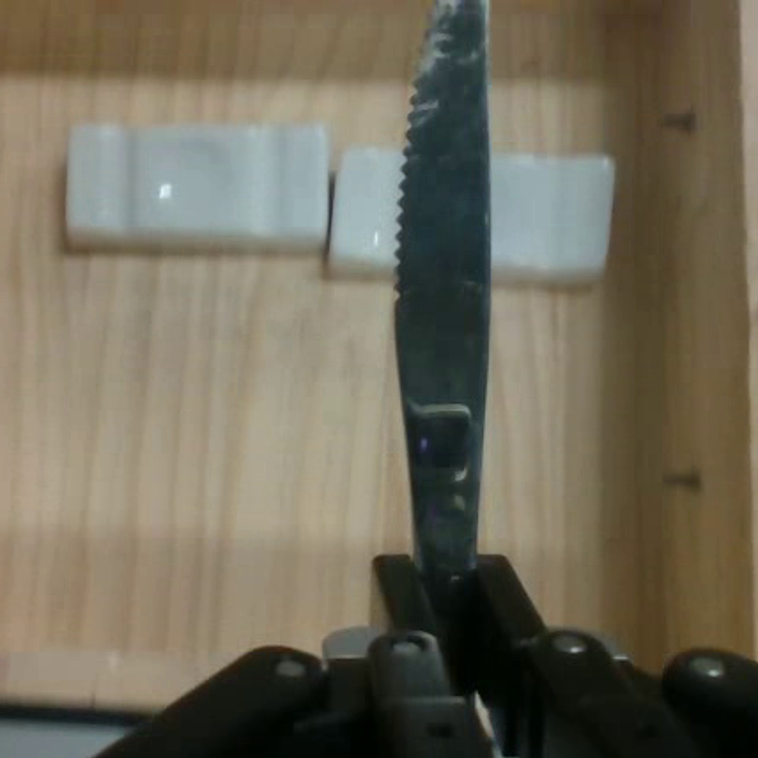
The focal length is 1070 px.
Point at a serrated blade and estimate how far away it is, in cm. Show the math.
Location: (445, 213)
Edges: (399, 298), (489, 298)
Size in the image = 489 − 399 = 90 px
Physical size ≈ 1.4 cm
Distance from the camera = focal length × physical size ÷ size in the image = 1070 × 1.4 ÷ 90 = 16.6 cm
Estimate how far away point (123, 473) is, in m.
0.429
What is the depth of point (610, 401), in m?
0.417
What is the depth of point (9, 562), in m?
0.424
